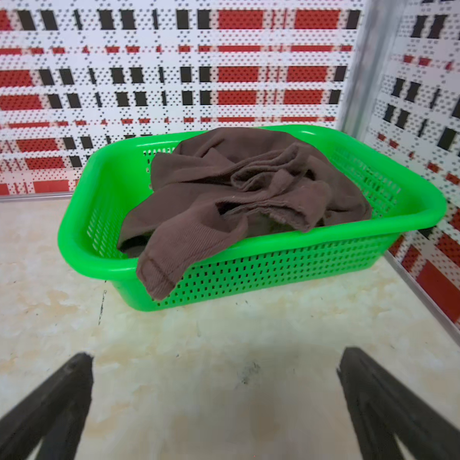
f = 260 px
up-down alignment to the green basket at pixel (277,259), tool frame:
Down by 2.0 in.
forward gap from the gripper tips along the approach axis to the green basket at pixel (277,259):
5.9 in.
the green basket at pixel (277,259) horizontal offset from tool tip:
Right by 2.4 in.
